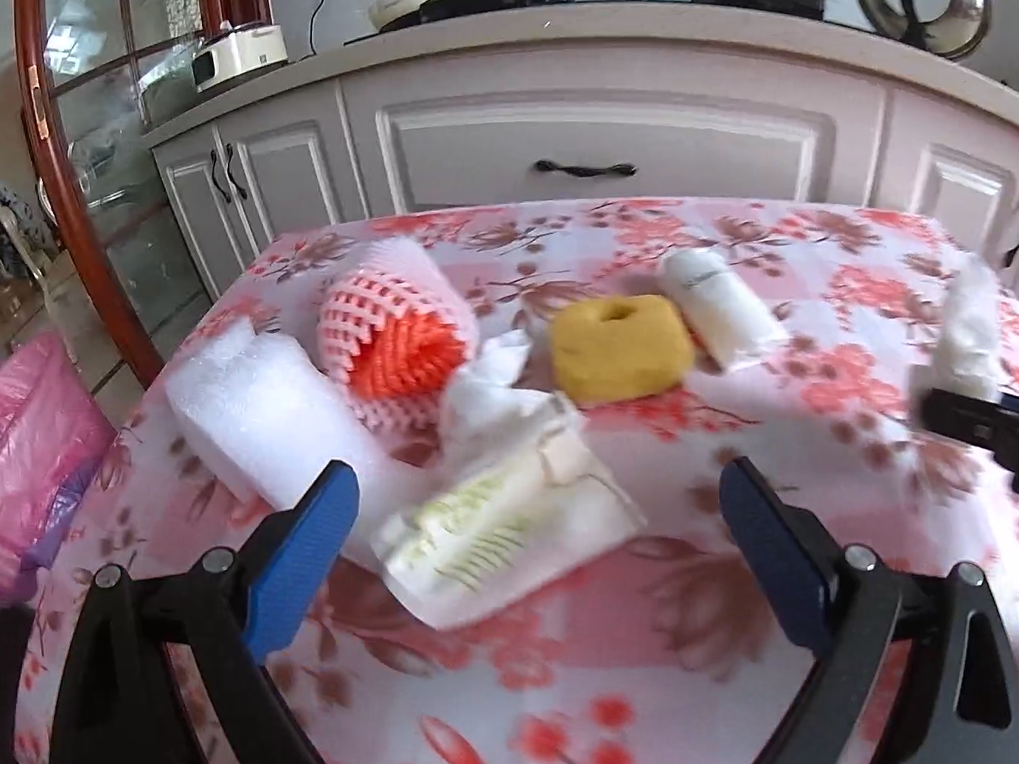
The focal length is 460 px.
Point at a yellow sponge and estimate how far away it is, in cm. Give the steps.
Pixel: (616, 348)
Edges: (552, 357), (690, 338)
Span in pixels = sqrt((690 - 552)**2 + (357 - 338)**2) = 139 px
Physical span ~ 7.0 cm
Depth = focal length * physical span / span in pixels = 460 * 7.0 / 139 = 23.2 cm
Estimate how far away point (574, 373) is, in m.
0.213
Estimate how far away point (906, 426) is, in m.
0.187
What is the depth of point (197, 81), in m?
0.816
